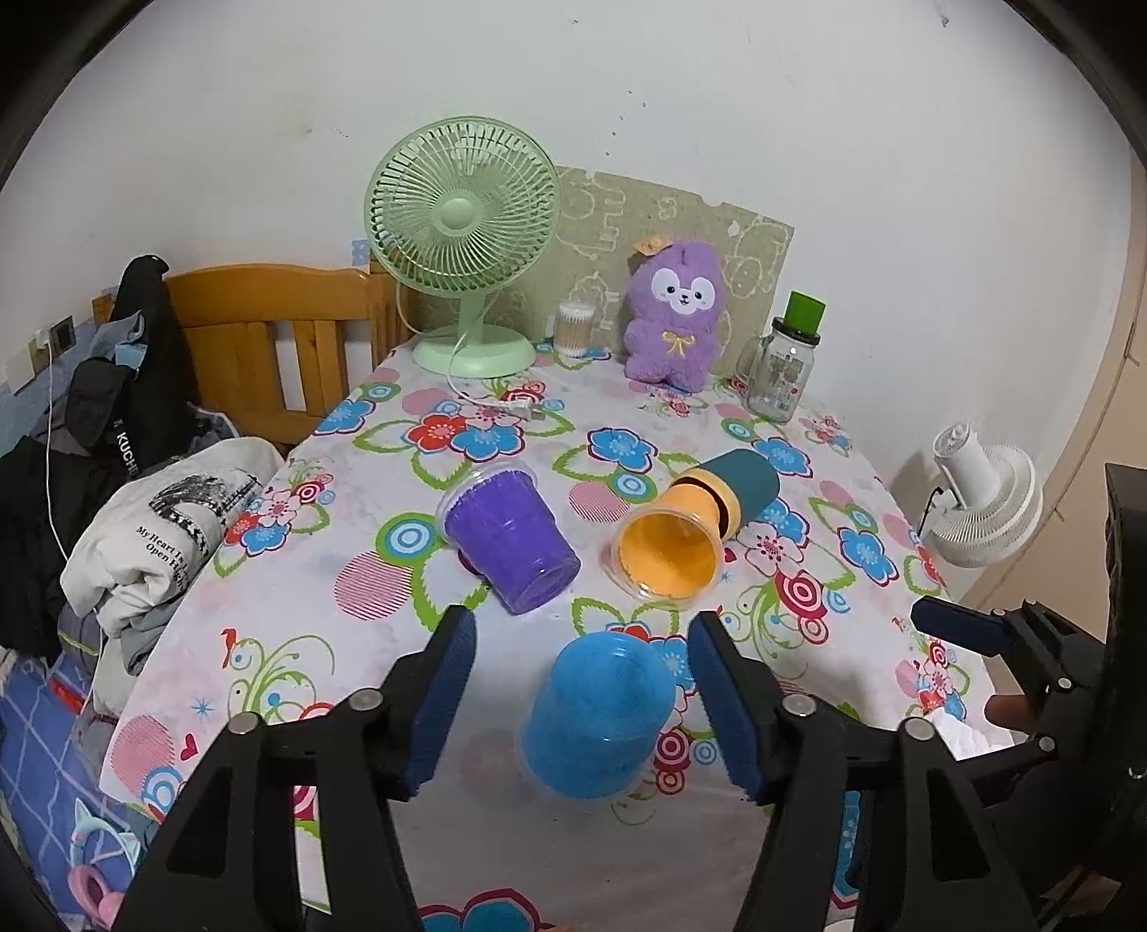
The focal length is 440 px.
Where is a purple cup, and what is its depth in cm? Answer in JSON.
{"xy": [513, 538], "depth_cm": 25.8}
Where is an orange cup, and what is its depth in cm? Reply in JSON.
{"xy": [671, 545], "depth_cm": 32.1}
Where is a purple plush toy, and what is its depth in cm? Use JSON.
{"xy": [674, 312], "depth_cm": 54.5}
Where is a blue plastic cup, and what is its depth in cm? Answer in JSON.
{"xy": [599, 714], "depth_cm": 15.7}
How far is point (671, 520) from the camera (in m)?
0.310
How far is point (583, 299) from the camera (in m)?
0.630
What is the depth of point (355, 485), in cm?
34.8
